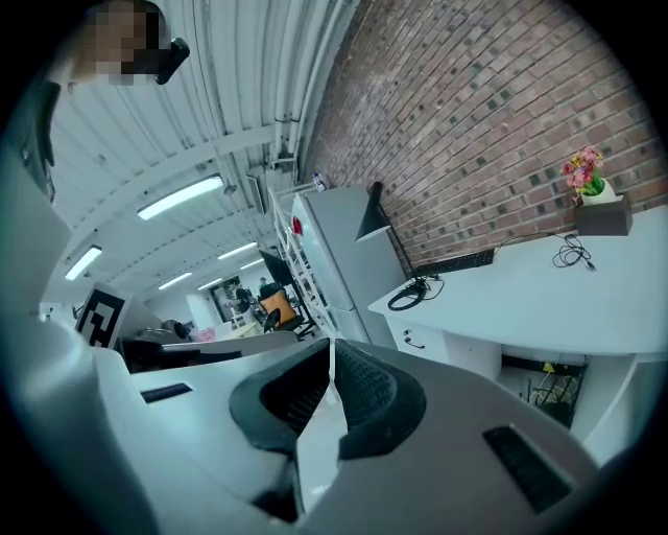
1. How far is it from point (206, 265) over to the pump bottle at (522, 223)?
I can't spot any pump bottle.
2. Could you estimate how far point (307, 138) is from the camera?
It's 5.4 ft away.
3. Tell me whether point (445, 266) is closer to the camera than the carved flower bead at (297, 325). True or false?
This image doesn't seem to have a carved flower bead in it.
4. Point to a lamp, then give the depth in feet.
(373, 214), 1.9 ft
